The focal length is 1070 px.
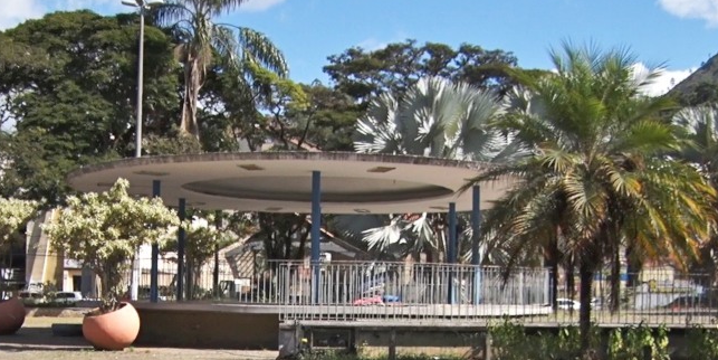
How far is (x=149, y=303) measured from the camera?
77.2 ft

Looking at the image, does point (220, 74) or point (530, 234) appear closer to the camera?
point (530, 234)

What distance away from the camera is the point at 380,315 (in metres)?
20.1

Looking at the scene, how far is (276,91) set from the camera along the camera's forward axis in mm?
44940

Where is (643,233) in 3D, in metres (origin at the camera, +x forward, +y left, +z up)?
(15.49, -4.14, -0.77)

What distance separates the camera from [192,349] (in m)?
22.3

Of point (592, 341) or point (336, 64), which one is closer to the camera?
point (592, 341)

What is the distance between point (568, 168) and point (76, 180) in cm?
1443

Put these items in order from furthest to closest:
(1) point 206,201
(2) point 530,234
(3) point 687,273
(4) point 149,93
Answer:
(4) point 149,93 → (1) point 206,201 → (3) point 687,273 → (2) point 530,234

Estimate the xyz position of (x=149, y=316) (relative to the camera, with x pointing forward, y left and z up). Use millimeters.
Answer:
(23477, 4631, -3018)

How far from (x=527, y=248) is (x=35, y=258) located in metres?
54.0

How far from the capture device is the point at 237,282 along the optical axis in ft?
92.8

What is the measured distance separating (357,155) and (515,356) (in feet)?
25.5

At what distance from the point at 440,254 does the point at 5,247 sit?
45.6 feet

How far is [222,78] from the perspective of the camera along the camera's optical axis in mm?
43204

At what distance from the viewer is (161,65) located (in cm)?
4225

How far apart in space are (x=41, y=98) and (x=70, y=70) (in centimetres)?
245

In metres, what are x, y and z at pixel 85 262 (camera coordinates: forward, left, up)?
(21.62, 5.55, -1.67)

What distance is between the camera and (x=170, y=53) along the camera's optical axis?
41728 millimetres

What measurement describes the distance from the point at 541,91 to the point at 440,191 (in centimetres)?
1362

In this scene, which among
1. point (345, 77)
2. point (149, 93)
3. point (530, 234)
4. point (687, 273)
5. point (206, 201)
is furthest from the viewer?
point (345, 77)

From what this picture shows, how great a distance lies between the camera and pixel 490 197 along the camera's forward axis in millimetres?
28296

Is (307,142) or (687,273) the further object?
(307,142)
